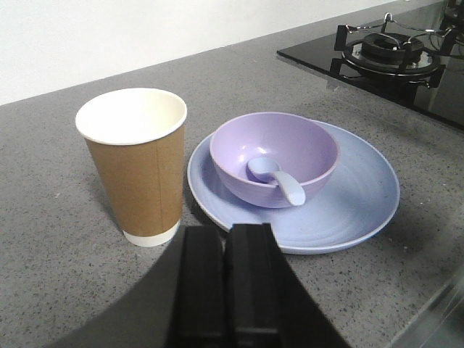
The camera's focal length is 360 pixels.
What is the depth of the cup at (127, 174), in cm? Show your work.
Real span ≈ 14.1 cm
Opposite edges: (125, 236), (132, 88)
Apparent span = √((132 - 125)² + (236 - 88)²) = 148 px
Depth = focal length × real span / apparent span = 360 × 14.1 / 148 = 34.3 cm
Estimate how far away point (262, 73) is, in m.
0.678
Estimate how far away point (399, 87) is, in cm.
61.3
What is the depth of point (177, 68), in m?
0.701
